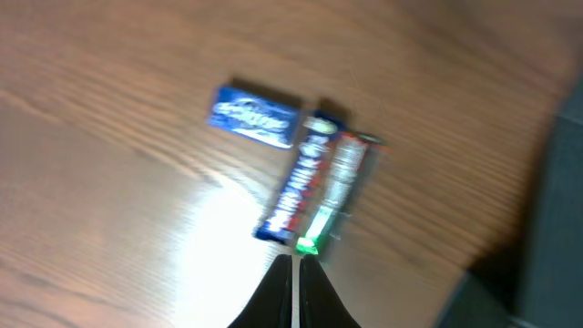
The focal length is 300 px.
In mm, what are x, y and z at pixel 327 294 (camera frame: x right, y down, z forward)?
(7, 29, 66)

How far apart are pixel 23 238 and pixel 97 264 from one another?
95 mm

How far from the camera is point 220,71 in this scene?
0.286 meters

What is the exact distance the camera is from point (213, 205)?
311 millimetres

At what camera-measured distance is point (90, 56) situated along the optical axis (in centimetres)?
29.7

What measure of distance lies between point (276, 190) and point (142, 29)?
0.206 meters

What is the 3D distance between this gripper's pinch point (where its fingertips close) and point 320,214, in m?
0.201

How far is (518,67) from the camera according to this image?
10.23 inches

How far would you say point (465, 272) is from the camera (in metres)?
0.295

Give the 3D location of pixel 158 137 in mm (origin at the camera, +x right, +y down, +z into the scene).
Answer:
(-139, -28, 304)

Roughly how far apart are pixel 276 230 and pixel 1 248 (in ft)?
1.105

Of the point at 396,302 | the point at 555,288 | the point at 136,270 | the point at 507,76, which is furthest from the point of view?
the point at 136,270

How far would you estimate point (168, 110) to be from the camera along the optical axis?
0.298 meters

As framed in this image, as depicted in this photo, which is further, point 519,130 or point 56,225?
point 56,225

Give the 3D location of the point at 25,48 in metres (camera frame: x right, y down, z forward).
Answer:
(-0.277, -0.119, 0.302)

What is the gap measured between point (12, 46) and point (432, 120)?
429mm

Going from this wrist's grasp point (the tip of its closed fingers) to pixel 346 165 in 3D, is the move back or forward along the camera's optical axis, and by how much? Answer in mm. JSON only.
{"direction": "forward", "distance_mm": 174}

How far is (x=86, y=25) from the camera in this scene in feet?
0.958

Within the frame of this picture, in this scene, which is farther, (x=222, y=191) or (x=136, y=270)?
(x=136, y=270)

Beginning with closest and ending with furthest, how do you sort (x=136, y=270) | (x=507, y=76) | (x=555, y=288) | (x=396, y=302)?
(x=555, y=288) < (x=507, y=76) < (x=396, y=302) < (x=136, y=270)

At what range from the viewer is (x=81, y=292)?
13.66 inches

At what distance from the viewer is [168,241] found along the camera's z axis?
32.3 centimetres

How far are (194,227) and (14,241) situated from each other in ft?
0.738

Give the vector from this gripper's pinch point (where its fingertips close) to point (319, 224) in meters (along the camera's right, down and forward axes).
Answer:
(0.026, 0.027, 0.203)

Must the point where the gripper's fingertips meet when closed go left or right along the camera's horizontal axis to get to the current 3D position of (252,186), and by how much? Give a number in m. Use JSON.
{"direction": "left", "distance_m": 0.041}

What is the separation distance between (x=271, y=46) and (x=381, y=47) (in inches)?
3.97

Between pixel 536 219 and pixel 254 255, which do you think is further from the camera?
pixel 254 255
